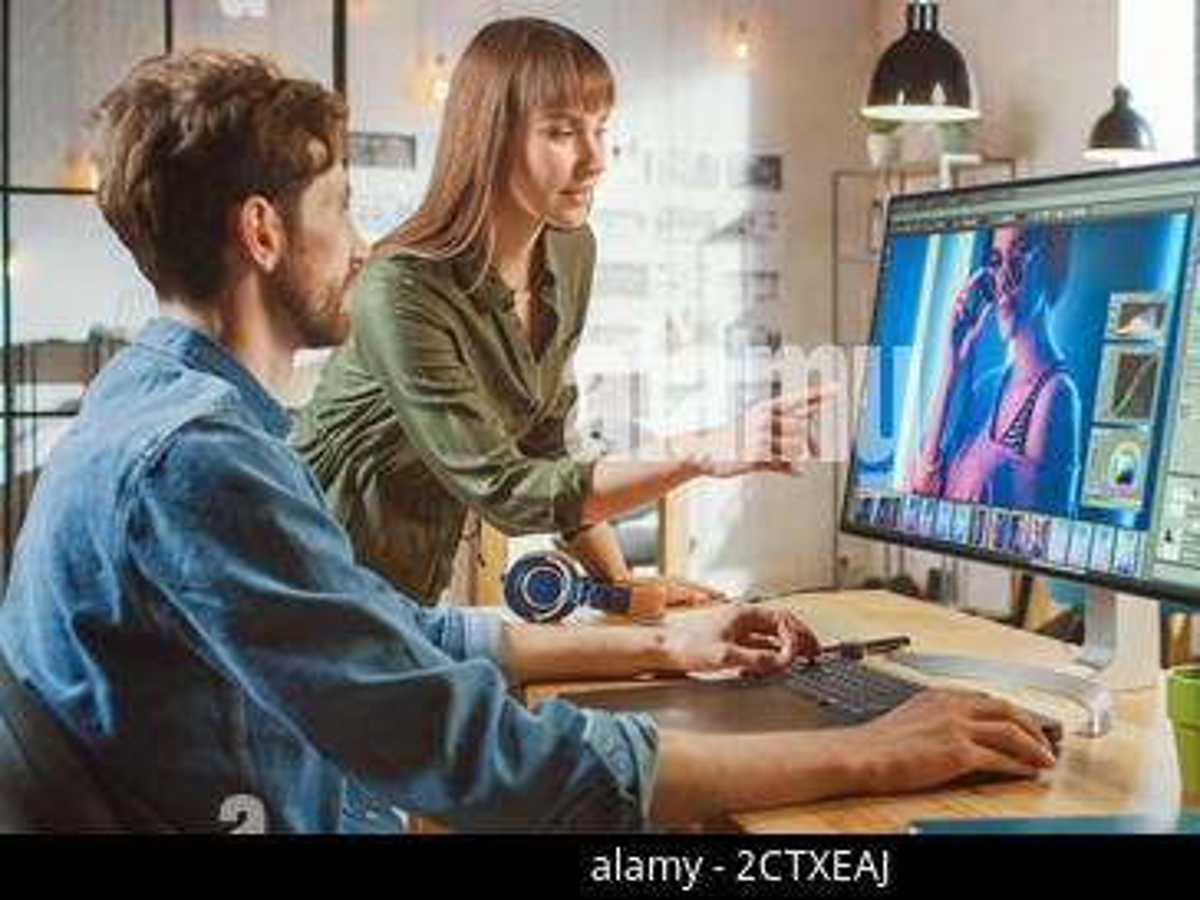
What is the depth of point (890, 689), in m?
1.276
